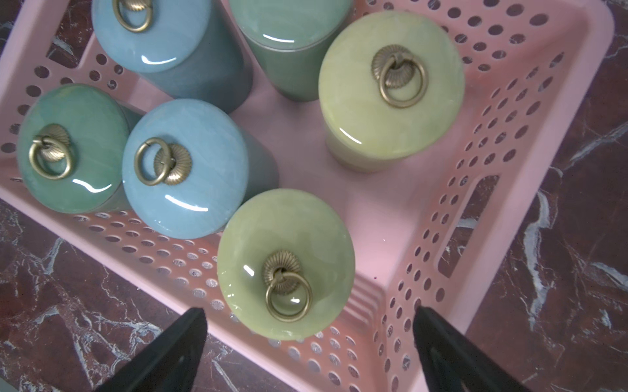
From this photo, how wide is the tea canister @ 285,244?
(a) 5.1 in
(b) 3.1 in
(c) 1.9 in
(b)
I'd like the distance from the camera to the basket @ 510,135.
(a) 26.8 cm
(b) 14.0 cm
(b)
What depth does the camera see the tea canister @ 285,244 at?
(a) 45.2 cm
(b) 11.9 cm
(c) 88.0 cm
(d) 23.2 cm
(b)
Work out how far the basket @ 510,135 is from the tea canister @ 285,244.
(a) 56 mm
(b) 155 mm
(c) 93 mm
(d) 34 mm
(b)
